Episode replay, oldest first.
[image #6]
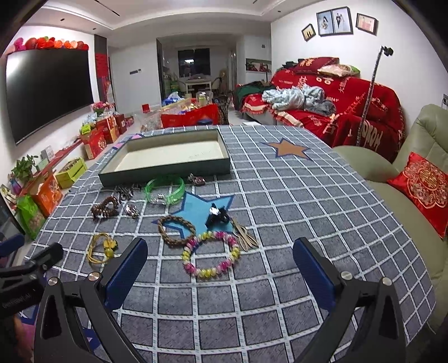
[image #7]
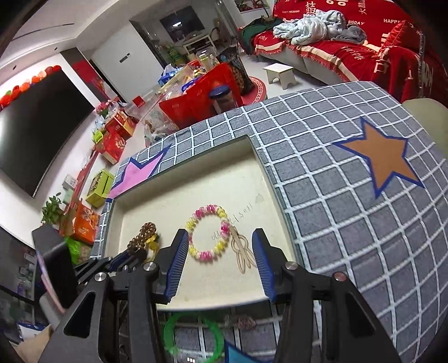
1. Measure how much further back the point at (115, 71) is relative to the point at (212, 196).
approx. 2821 millimetres
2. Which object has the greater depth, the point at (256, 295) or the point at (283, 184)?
the point at (283, 184)
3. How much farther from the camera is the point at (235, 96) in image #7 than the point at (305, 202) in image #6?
391 millimetres
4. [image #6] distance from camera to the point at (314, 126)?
approx. 1042 millimetres
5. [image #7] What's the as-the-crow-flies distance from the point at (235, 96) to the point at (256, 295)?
approx. 728 millimetres
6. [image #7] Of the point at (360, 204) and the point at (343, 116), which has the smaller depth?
the point at (360, 204)
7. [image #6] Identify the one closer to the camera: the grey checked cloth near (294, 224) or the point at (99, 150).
the grey checked cloth near (294, 224)
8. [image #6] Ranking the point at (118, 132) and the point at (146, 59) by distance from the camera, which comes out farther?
the point at (146, 59)
